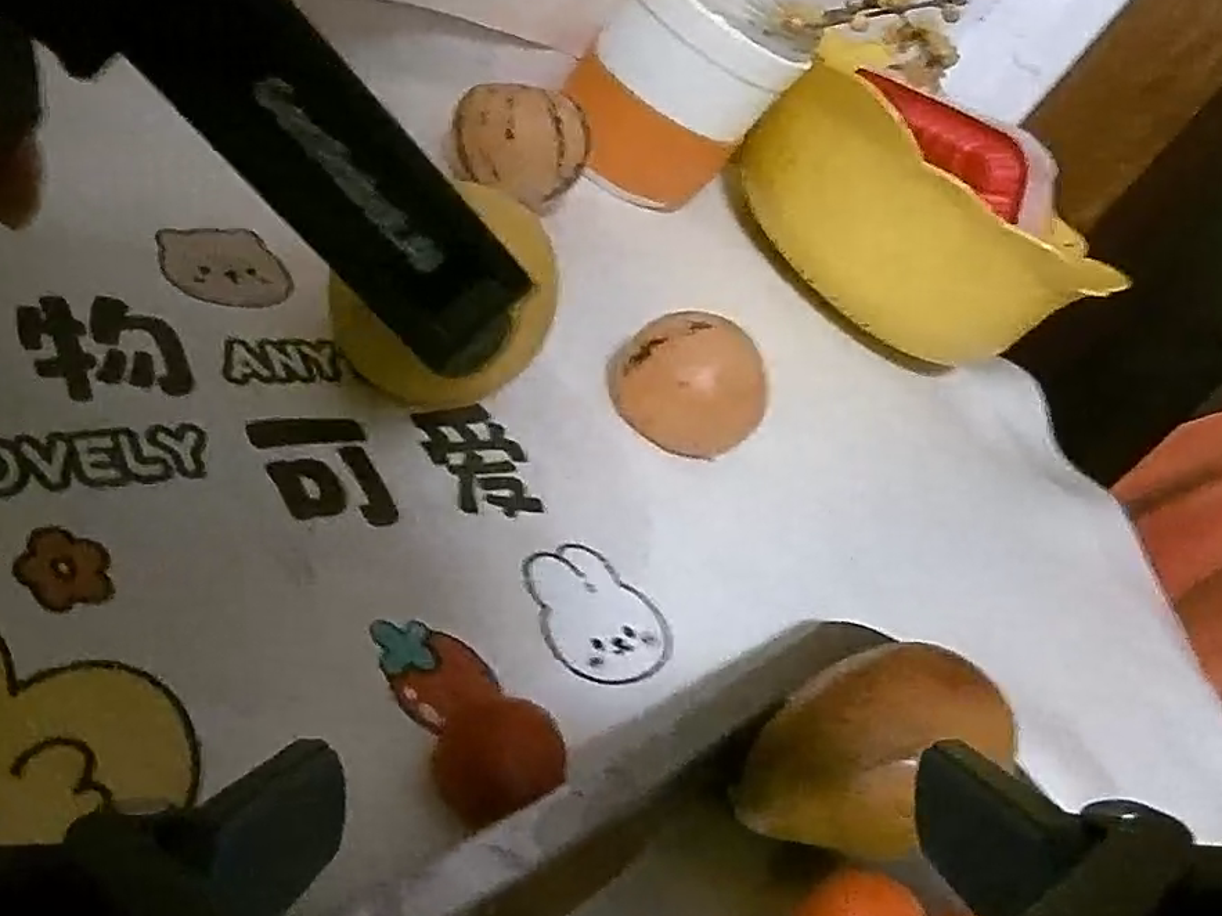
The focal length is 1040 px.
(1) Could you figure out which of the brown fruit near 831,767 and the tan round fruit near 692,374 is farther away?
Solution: The tan round fruit.
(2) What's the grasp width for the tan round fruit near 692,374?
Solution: About 46 millimeters.
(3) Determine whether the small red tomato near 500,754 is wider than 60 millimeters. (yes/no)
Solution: No.
